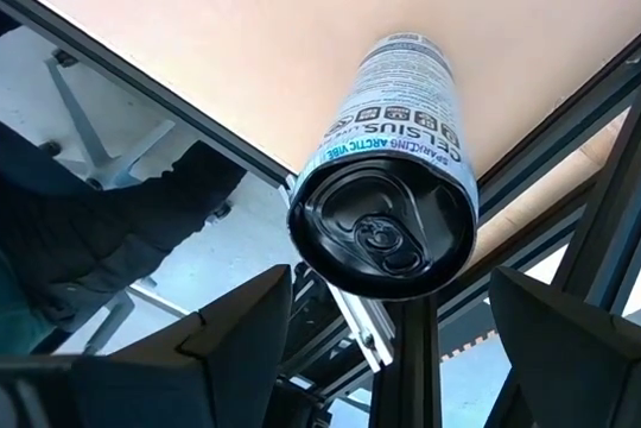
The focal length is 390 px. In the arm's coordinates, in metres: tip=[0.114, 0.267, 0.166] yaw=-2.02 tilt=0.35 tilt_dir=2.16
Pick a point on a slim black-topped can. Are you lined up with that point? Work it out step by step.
Slim black-topped can: at (385, 197)
Going straight down, the gripper lands at: (392, 277)
Gap right in the image ≈ -0.004 m
Gap up in the image ≈ 0.026 m
Image right, in the arm's axes = (cos(yaw), sin(yaw)) = (cos(-2.02), sin(-2.02)) = (-0.434, -0.901)
Image up, in the arm's axes = (-sin(yaw), cos(yaw)) = (0.901, -0.434)
Move = gap right × image right + gap up × image up = -0.004 × (-0.434, -0.901) + 0.026 × (0.901, -0.434) = (0.025, -0.008) m
Goal = tip + move = (0.114, 0.267) + (0.025, -0.008) = (0.139, 0.259) m
Length of the move = √(0.025² + (-0.008)²) = 0.026 m
Lined up (within 0.02 m)? 0.026 ≥ 0.02, so no
